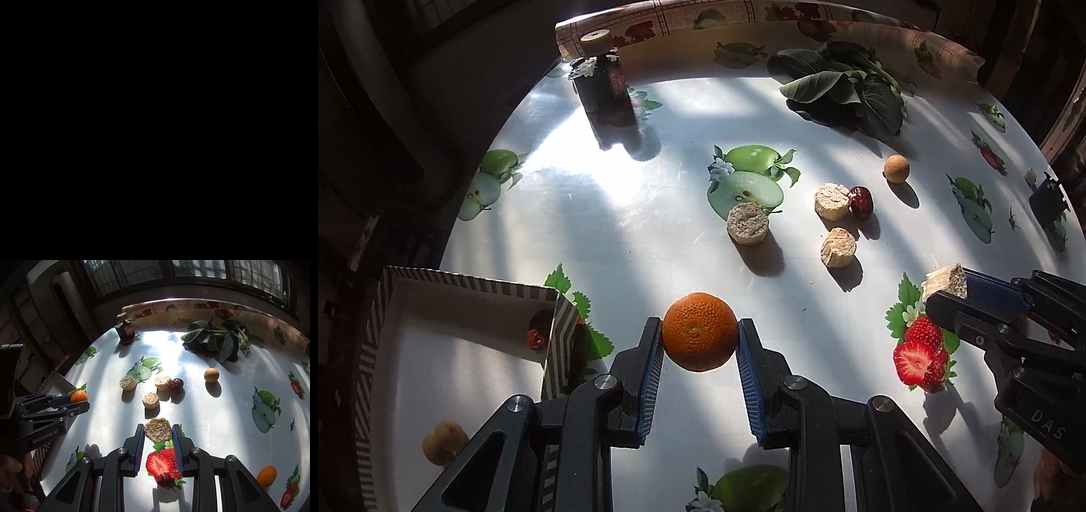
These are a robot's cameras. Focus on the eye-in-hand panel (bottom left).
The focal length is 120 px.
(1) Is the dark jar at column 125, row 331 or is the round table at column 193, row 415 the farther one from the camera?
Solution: the dark jar
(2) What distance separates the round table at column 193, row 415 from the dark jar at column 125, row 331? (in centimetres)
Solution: 33.6 centimetres
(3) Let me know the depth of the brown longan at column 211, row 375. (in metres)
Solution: 0.186 metres
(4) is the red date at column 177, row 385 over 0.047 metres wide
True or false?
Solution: false
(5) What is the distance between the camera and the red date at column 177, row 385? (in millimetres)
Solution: 196 millimetres
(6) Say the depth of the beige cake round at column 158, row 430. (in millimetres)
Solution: 113 millimetres
